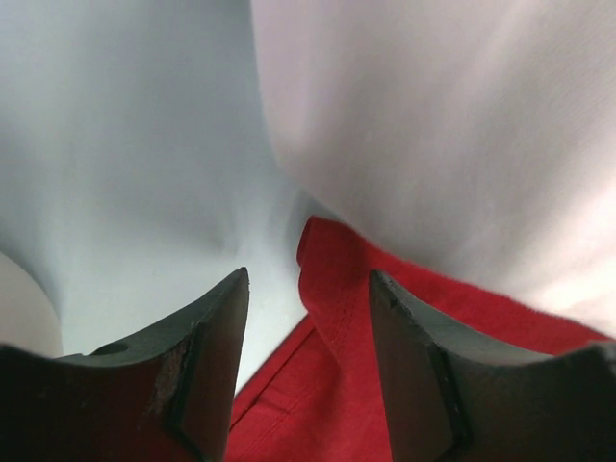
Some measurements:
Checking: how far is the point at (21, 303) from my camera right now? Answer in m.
Around 0.142 metres.
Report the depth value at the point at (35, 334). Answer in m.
Around 0.146 metres.
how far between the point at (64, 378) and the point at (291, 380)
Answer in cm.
My estimate is 16.8 centimetres.
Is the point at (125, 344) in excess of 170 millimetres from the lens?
No
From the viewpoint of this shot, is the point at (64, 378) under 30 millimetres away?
No
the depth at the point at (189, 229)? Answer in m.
It's roughly 0.153 metres from the lens.
